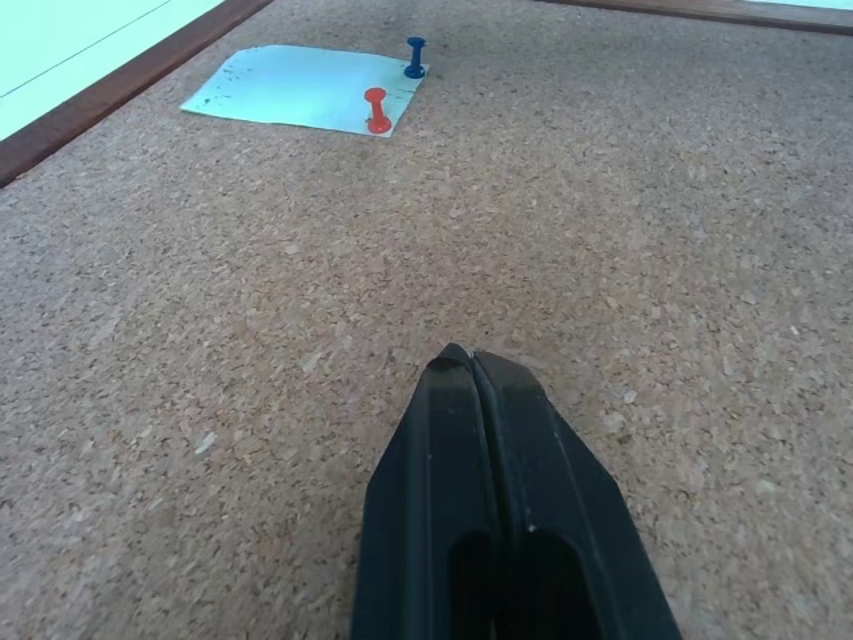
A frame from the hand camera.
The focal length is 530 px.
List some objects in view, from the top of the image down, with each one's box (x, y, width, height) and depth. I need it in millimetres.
1. blue push pin: [404, 36, 21, 43]; 186 mm
2. light blue paper: [181, 45, 242, 92]; 188 mm
3. red push pin: [365, 88, 27, 47]; 166 mm

